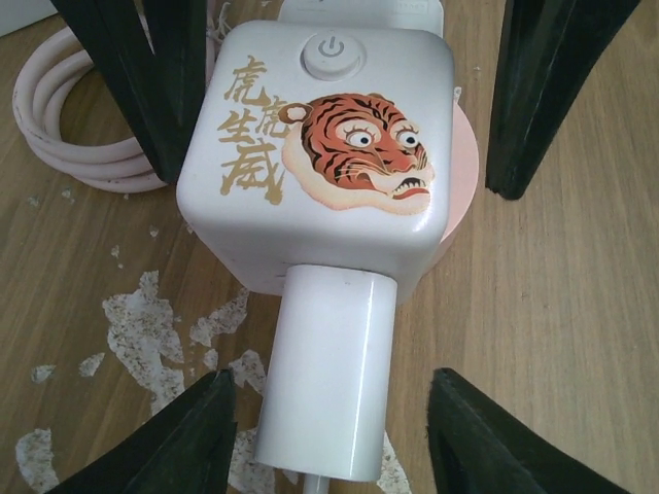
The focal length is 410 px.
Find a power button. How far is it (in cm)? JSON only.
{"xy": [330, 56], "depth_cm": 8.9}
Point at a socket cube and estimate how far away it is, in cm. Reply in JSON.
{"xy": [319, 154], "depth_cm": 8.2}
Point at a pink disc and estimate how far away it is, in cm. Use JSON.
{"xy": [464, 171], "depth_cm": 14.5}
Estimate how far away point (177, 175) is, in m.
0.105
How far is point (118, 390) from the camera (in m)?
0.151
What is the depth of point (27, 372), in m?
0.155
